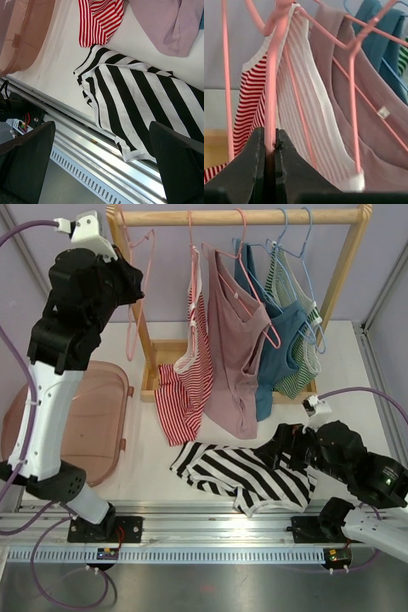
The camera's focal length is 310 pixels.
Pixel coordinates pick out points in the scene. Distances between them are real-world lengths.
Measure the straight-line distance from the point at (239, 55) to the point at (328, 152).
0.430 metres.
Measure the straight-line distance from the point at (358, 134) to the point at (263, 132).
0.338 metres.
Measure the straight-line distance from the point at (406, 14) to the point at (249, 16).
0.302 metres.
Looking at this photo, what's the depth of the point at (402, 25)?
0.424 metres.
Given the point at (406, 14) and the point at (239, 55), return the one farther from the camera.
The point at (239, 55).
